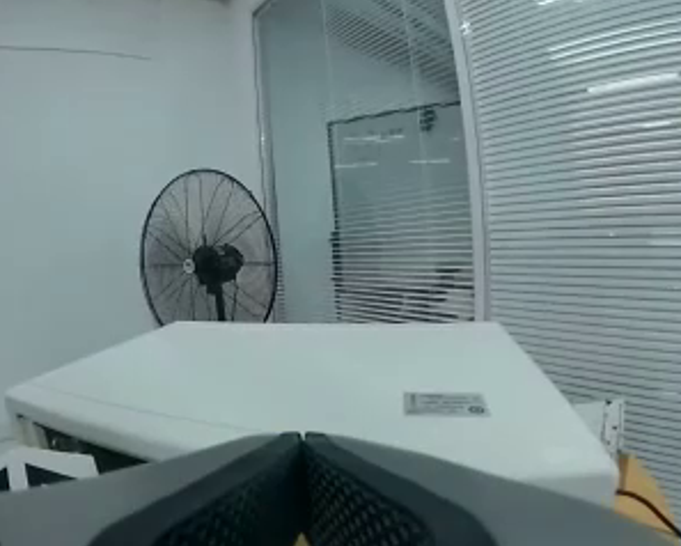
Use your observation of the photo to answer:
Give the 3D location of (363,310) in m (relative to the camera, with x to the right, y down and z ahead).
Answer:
(0.088, 0.144, 1.317)

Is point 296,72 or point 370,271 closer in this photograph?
point 370,271

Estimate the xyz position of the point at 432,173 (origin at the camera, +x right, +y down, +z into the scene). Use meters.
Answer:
(0.281, -0.301, 1.020)

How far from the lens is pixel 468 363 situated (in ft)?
0.878

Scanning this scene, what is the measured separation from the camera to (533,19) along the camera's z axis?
69.5 cm

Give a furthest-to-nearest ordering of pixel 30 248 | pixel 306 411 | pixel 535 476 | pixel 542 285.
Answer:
pixel 30 248, pixel 542 285, pixel 306 411, pixel 535 476

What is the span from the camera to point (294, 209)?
5.080 feet

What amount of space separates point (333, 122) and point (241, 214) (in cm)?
57.5

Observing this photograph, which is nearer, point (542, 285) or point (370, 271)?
point (542, 285)

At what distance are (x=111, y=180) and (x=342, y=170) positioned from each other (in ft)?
3.544

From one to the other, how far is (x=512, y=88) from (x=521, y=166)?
0.662 ft

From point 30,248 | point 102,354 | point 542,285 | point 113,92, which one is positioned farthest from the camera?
point 113,92

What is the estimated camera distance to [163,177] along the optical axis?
155.3 cm

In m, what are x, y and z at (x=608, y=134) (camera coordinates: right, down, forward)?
(0.599, -0.301, 0.641)

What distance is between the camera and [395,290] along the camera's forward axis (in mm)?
1192

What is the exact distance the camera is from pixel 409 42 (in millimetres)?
983

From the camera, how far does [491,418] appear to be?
0.185 m

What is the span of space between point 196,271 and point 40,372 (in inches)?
34.62

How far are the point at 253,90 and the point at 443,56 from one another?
1.057 meters

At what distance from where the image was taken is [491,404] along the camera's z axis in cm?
20.1

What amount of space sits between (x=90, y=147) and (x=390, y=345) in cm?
167.6

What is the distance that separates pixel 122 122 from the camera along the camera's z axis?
1.397 meters

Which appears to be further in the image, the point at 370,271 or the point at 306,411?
the point at 370,271
